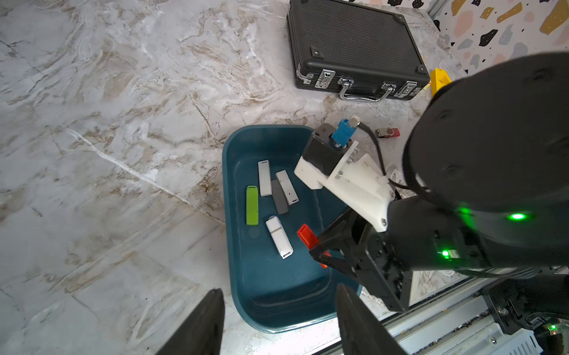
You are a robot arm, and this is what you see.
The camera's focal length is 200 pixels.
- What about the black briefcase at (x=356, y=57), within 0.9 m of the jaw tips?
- yes
